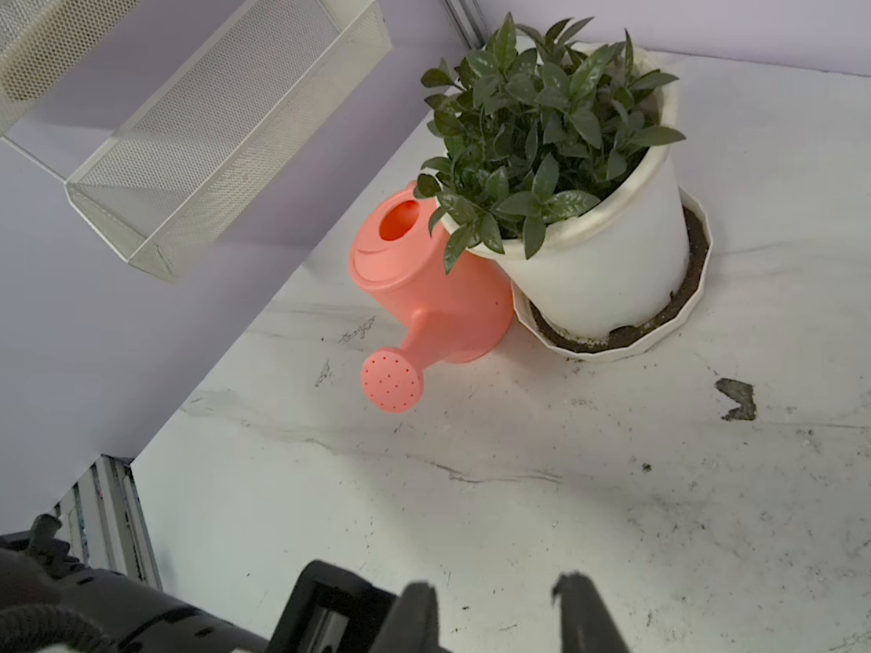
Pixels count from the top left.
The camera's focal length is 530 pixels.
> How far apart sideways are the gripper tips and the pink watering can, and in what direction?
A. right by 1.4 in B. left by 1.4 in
B. left by 1.4 in
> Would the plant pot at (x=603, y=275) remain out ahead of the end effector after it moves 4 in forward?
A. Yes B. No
A. Yes
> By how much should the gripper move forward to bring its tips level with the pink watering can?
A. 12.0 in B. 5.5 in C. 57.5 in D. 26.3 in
A. 12.0 in
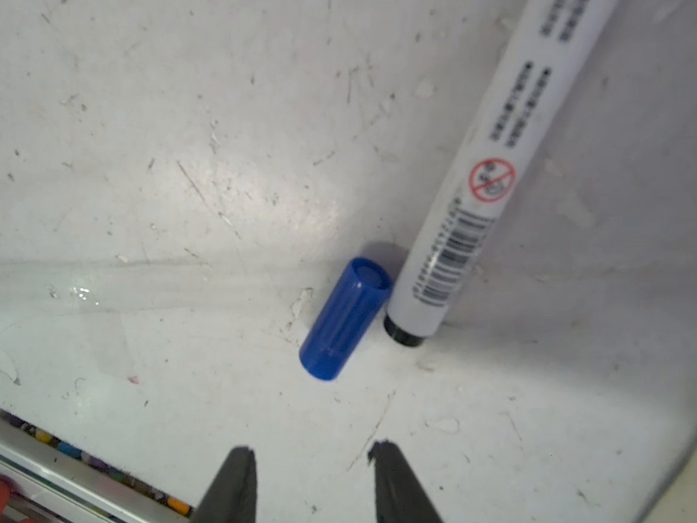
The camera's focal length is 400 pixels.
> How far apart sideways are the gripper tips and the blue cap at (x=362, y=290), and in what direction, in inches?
Right by 0.5 in
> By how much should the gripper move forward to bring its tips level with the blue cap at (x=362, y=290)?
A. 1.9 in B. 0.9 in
B. 0.9 in
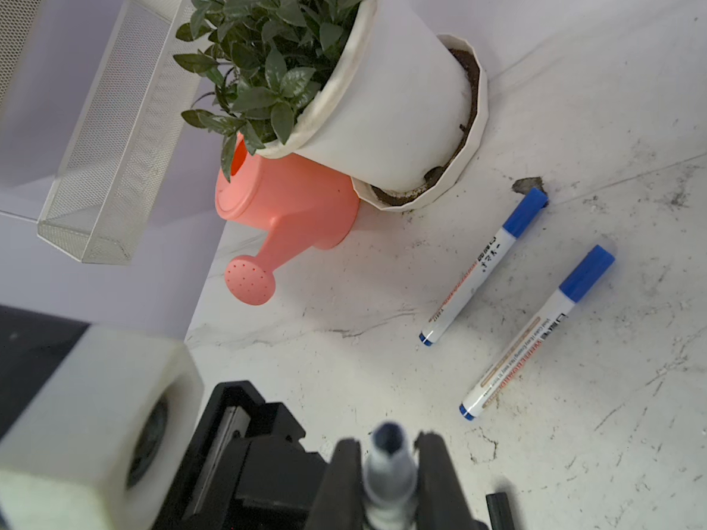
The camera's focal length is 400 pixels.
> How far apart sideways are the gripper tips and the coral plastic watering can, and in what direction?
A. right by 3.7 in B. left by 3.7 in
B. left by 3.7 in
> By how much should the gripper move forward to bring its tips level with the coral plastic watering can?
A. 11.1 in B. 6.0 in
A. 11.1 in
